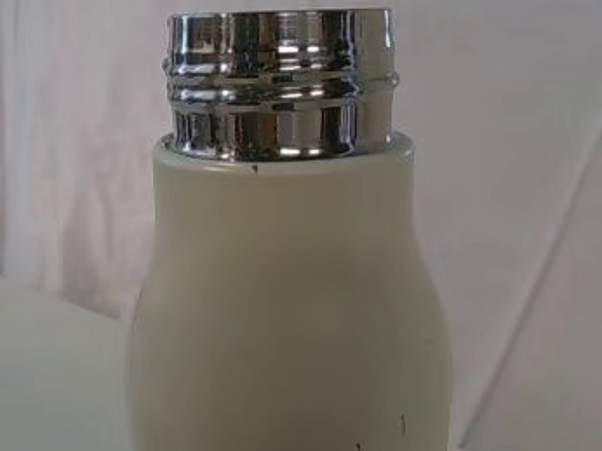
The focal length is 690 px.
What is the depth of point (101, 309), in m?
0.698
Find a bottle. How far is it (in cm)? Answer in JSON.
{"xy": [289, 364], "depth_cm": 11.8}
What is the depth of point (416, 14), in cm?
47.9
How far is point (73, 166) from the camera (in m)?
0.662
